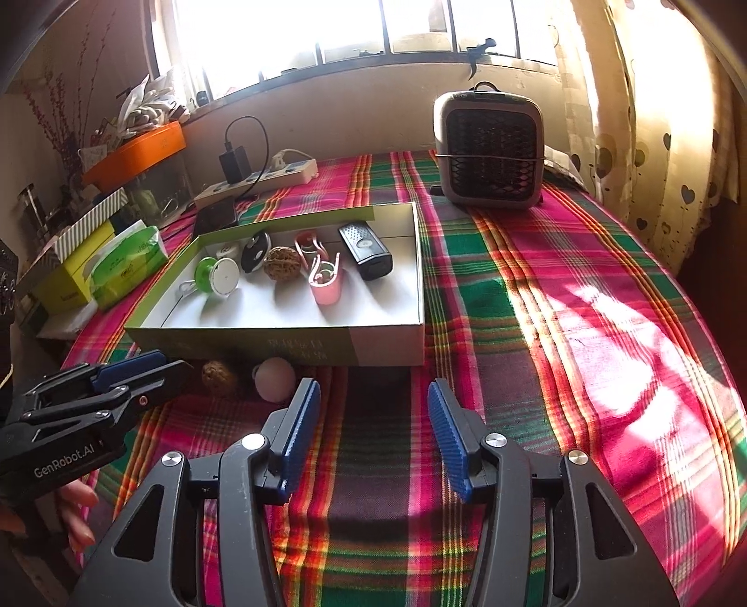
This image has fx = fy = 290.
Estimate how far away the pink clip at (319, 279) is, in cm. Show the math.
Actual span ~ 2.4 cm
Edges: (308, 280), (340, 278)
Span in pixels = sqrt((340 - 308)**2 + (280 - 278)**2) = 32 px
Depth = focal length * actual span / span in pixels = 290 * 2.4 / 32 = 21.8 cm
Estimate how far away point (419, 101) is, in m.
0.464
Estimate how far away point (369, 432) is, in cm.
14.0
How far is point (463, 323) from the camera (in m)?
0.181
